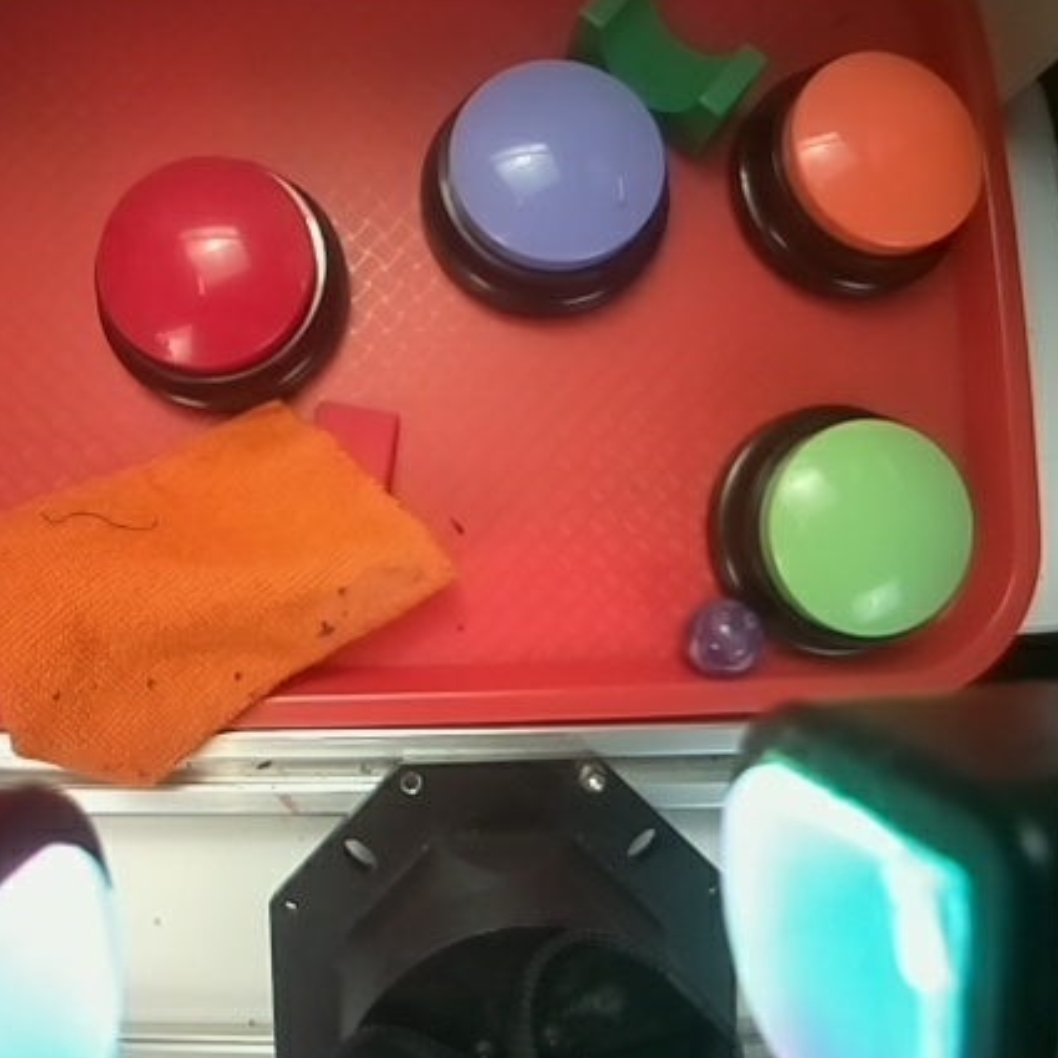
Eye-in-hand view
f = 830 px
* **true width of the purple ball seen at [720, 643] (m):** 0.025
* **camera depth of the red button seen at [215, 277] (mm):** 259
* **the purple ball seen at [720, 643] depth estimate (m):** 0.273
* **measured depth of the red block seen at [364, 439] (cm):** 28.4
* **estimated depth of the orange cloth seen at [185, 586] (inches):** 10.2
